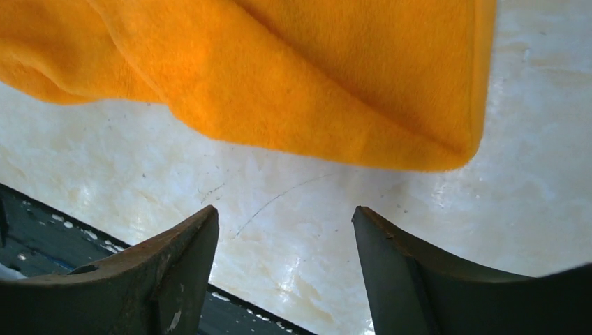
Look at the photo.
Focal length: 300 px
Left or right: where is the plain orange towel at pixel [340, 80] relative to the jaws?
right
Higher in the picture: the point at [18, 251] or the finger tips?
the finger tips
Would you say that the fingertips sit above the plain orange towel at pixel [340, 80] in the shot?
no
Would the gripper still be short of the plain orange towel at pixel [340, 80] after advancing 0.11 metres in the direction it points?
no
